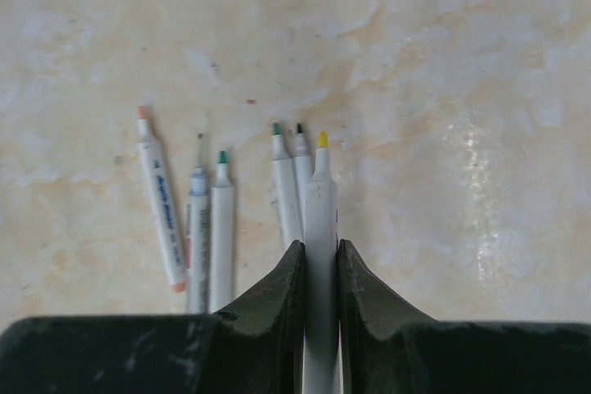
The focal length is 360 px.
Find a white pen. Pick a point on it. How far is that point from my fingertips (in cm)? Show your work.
Where the fingertips would meet: pixel (324, 248), depth ≈ 14.9 cm
White pen: pixel (148, 147), depth ≈ 20.4 cm
Ahead = object depth − fingertip depth = 20.4 − 14.9 = 5.5 cm
Right of the fingertips ≈ -10.3 cm
Down from the fingertips ≈ -5.1 cm
Total distance = √(ahead² + right² + down²) = √(5.5² + (-10.3)² + (-5.1)²) = 12.7 cm
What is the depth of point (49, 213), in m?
0.23
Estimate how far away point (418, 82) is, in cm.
18.3
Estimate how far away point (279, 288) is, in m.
0.09
